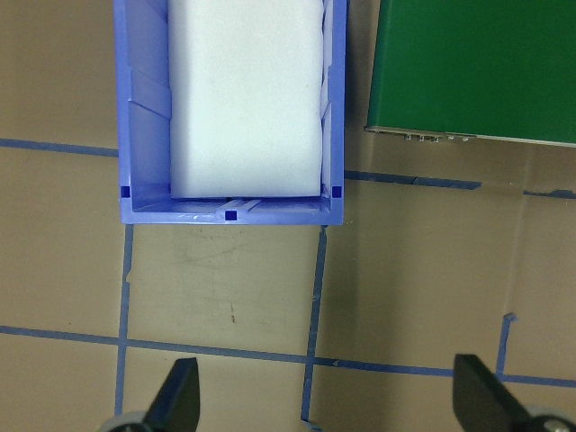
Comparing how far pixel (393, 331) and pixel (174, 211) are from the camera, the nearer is pixel (174, 211).
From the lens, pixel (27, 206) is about 51.8 centimeters away.
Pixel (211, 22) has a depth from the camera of 45.7 centimeters.
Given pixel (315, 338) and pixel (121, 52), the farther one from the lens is pixel (315, 338).
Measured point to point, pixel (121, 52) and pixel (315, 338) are 38.5 centimeters apart.
